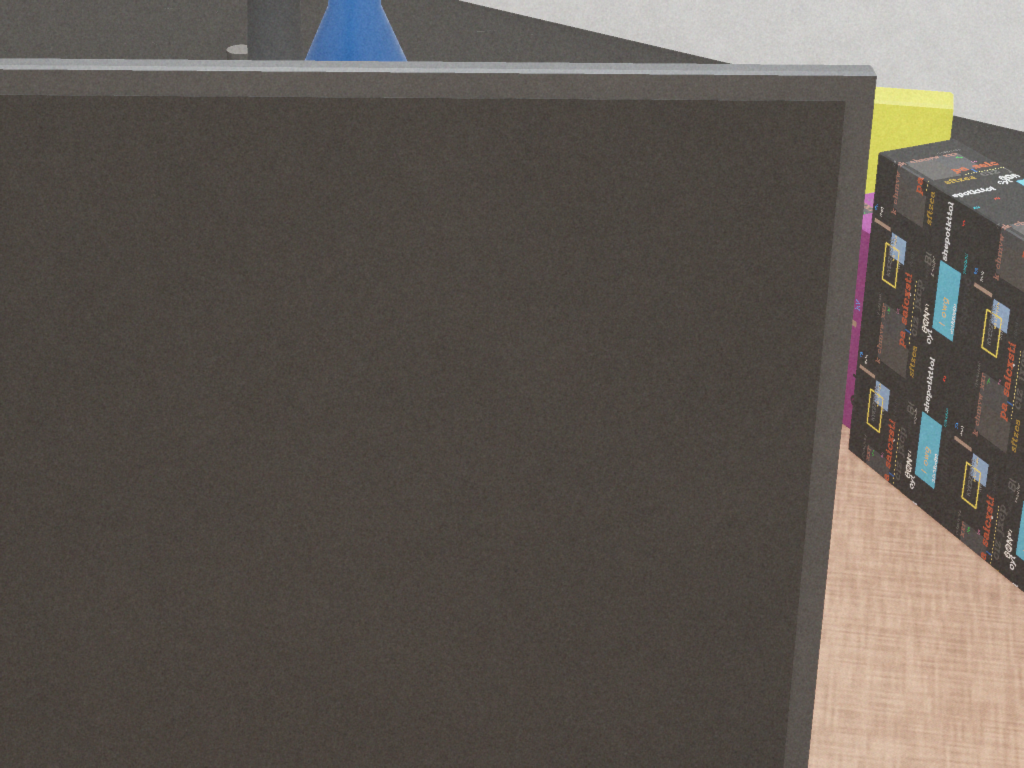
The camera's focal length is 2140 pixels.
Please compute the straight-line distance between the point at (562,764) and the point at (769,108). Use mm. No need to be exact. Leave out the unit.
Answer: 258
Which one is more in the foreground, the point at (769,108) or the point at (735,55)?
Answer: point at (769,108)
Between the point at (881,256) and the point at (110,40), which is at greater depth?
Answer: point at (110,40)
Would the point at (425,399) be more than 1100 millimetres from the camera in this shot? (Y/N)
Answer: N
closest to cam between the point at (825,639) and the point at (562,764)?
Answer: point at (562,764)
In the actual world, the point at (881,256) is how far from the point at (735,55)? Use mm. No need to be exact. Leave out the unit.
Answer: 3553
